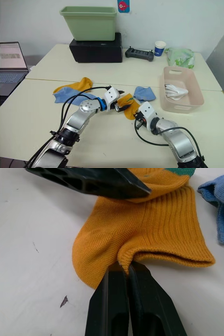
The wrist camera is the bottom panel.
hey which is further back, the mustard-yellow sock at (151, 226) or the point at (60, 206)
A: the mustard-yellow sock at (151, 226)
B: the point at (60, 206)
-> B
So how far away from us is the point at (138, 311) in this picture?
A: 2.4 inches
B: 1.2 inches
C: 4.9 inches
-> A
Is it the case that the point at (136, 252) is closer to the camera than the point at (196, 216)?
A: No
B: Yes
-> B
